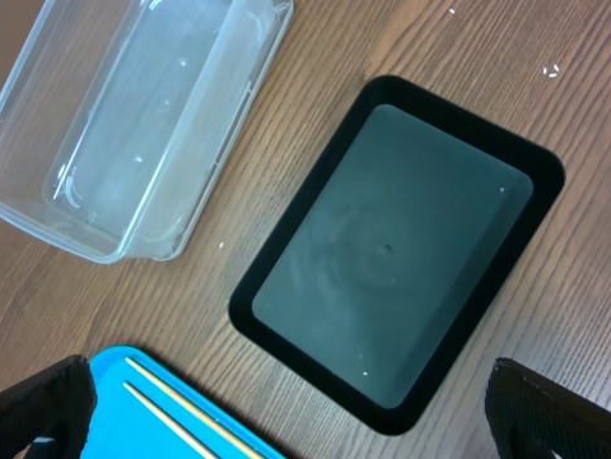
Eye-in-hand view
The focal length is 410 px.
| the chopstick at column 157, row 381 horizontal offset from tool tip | left: 13.2cm |
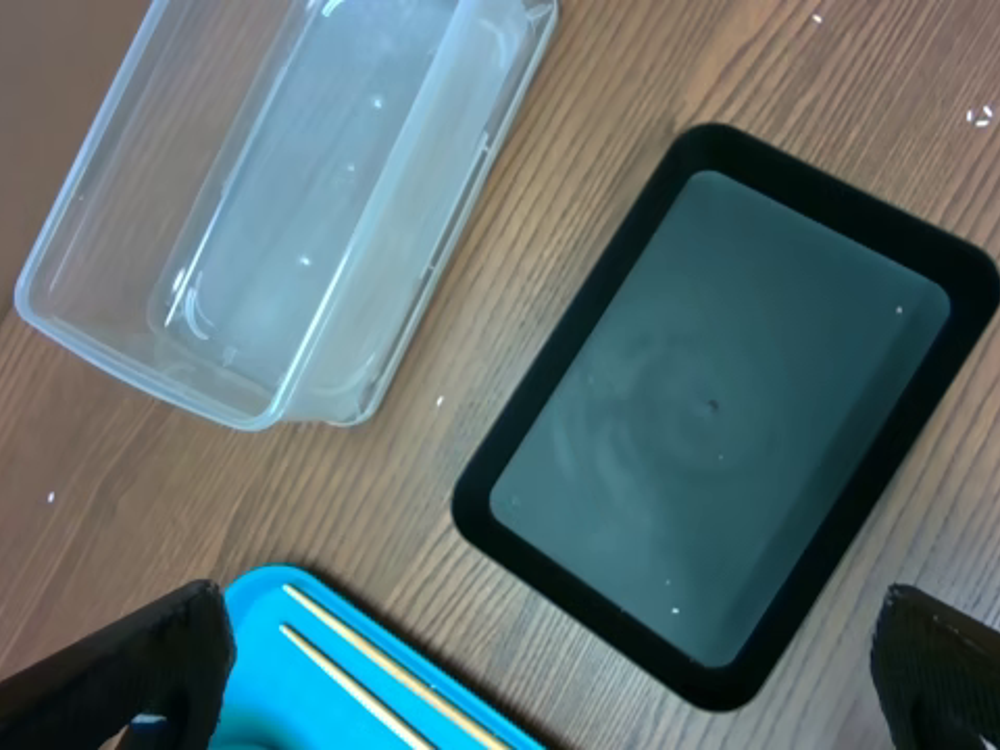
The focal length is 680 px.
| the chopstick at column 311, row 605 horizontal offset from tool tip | left: 14.8cm |
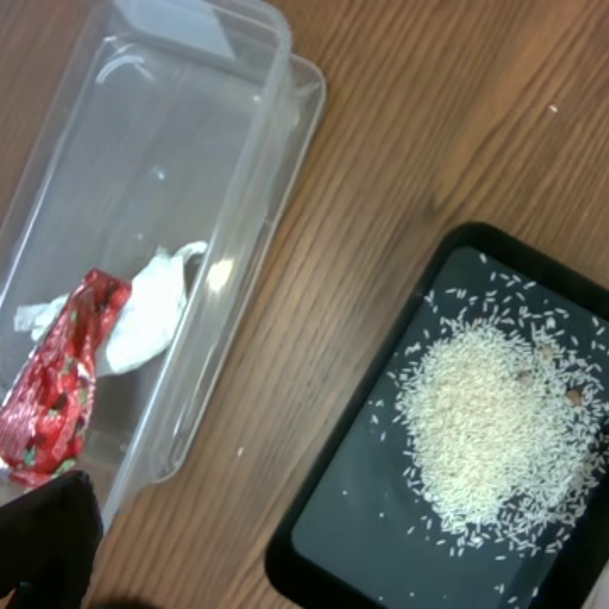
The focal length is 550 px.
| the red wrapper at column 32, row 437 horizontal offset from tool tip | left: 19.5cm |
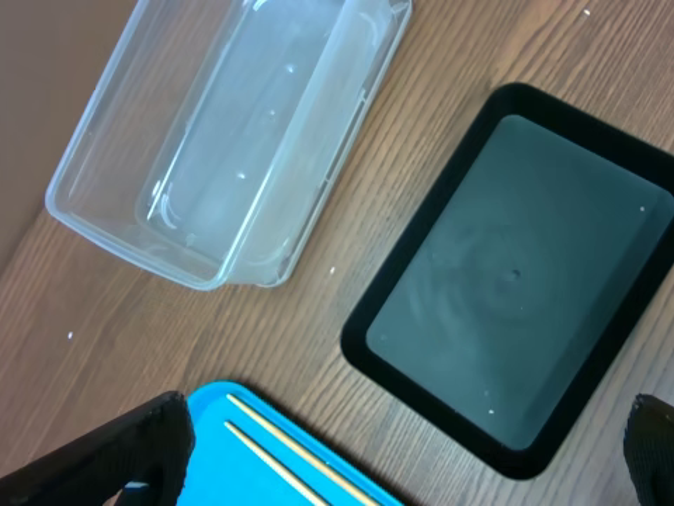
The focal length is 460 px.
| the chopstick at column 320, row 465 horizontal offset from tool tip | left: 7.5cm |
